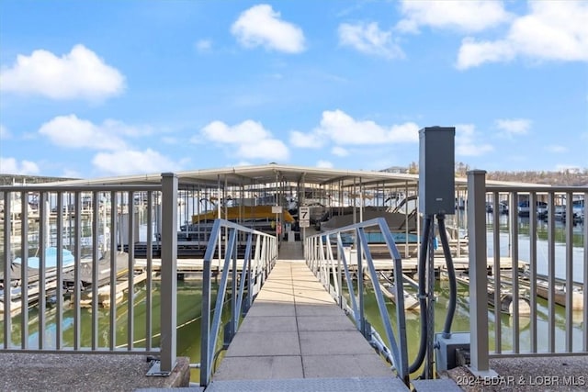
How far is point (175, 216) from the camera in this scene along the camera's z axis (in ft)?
7.03

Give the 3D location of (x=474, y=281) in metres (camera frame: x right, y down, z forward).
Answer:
(0.98, 0.46, 2.13)

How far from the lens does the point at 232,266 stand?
12.7 feet

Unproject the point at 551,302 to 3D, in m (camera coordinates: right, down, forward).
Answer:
(1.45, 0.60, 2.20)

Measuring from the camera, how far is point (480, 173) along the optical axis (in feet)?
6.88

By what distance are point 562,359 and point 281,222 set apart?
11.9 metres

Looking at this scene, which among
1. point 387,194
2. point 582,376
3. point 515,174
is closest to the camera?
point 582,376

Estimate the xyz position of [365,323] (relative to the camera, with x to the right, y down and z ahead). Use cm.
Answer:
(63, 112, 345)

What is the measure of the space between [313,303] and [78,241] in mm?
2967

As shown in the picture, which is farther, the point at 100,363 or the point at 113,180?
the point at 113,180

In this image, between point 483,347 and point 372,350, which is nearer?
point 483,347

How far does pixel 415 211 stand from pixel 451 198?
12836mm

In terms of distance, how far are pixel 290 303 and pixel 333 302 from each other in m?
0.51

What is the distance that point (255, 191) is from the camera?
66.9ft

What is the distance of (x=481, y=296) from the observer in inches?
83.0

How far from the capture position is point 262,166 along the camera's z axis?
11.7 metres

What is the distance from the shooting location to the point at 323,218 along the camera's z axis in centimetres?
1891

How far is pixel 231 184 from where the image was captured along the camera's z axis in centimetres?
1672

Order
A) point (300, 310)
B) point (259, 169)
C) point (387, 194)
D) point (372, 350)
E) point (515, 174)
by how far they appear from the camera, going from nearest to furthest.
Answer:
point (372, 350)
point (300, 310)
point (259, 169)
point (387, 194)
point (515, 174)

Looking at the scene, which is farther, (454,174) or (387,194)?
(387,194)

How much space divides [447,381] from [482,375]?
0.19 metres

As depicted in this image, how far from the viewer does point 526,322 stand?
8461mm

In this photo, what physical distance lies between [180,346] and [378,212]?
1064cm
